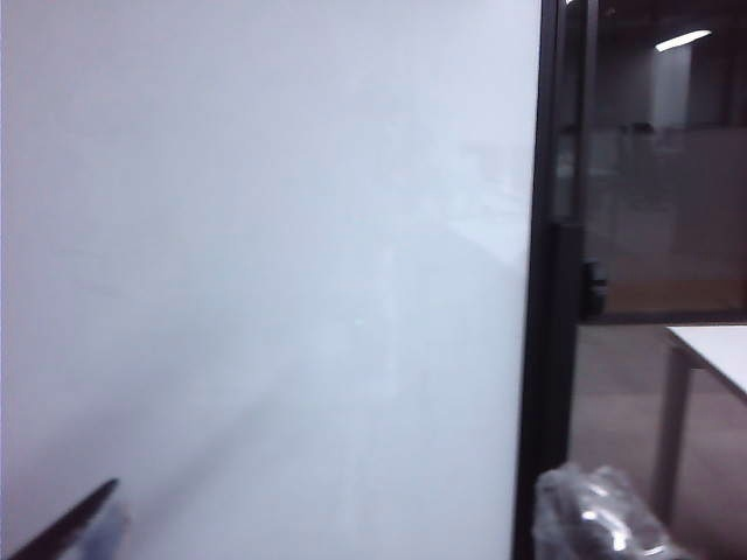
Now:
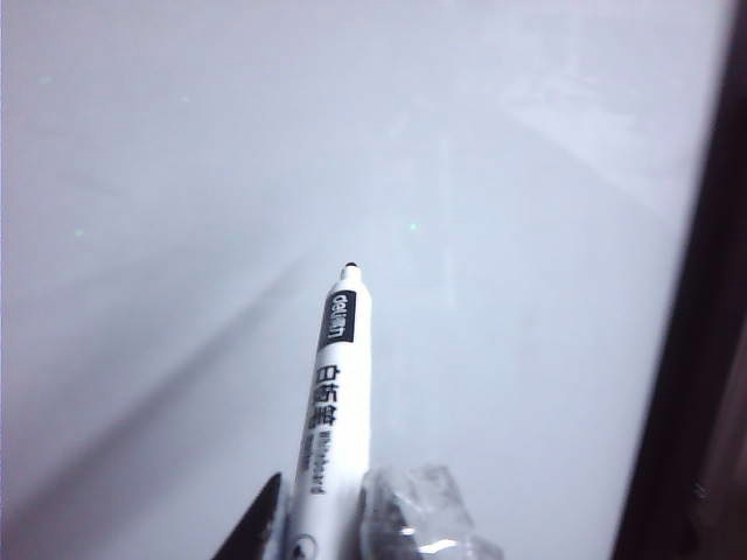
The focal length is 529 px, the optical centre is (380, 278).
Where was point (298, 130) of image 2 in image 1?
[252, 248]
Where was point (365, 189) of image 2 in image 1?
[301, 287]
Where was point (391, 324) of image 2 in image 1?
[324, 389]
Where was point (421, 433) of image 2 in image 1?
[352, 481]
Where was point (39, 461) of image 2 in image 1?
[23, 531]
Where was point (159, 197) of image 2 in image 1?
[148, 298]
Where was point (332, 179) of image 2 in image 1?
[277, 280]
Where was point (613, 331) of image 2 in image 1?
[487, 386]
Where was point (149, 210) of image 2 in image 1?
[140, 308]
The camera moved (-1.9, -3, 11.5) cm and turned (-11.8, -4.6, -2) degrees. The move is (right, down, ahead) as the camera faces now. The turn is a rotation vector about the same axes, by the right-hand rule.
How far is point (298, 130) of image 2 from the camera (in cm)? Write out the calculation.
Same point in image 1: (252, 248)
Lens distortion: small
Without the rotation = (252, 248) rotated by (11.8, 4.6, 2) degrees = (296, 133)
Parallax in y = 133 − 130 = 3 px, too small to triangulate
Depth by eye ≈ 27.9 cm
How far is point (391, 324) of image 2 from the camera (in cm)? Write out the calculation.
Same point in image 1: (324, 389)
Lens distortion: small
Without the rotation = (324, 389) rotated by (11.8, 4.6, 2) degrees = (366, 277)
Parallax in y = 277 − 324 = -47 px
Pixels from centre = 277 − 278 = -1 px
Depth = (focal length × move down − pixels from centre × move ahead) ÷ parallax = (529 × (-3) − (-1) × 11.5) ÷ (-47) = (-1587 − (-11.5)) ÷ (-47) = -1575.5 ÷ (-47) = 33.5 cm
